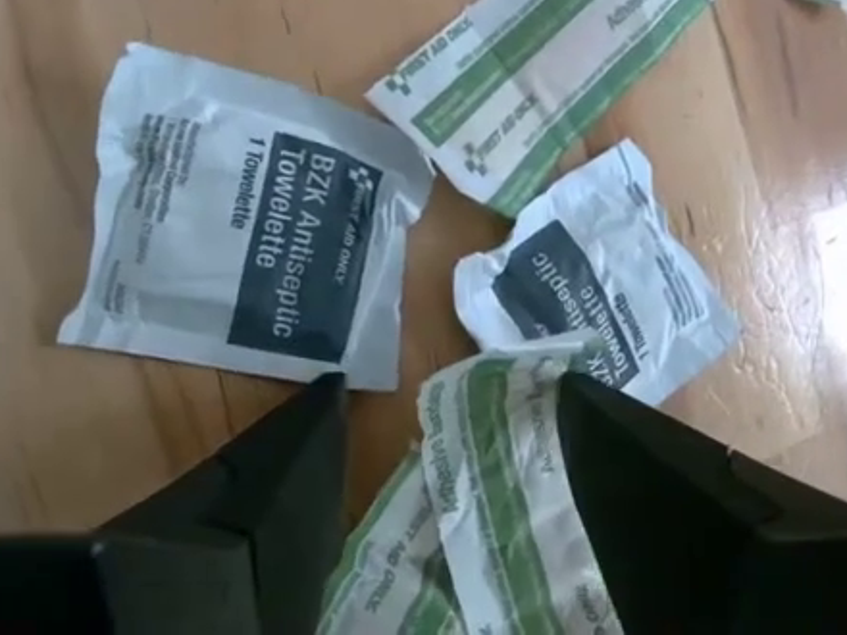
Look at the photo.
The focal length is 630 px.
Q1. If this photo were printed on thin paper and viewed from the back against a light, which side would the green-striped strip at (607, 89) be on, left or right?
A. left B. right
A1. A. left

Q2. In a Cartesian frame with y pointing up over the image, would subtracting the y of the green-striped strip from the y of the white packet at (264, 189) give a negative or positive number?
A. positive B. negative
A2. B. negative

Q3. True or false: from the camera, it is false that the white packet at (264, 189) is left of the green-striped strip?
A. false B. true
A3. A. false

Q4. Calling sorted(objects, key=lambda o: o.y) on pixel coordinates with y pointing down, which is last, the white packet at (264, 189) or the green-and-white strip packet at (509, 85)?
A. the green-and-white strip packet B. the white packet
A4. B. the white packet

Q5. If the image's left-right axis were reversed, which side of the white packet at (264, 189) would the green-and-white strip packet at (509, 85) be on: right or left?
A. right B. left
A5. B. left

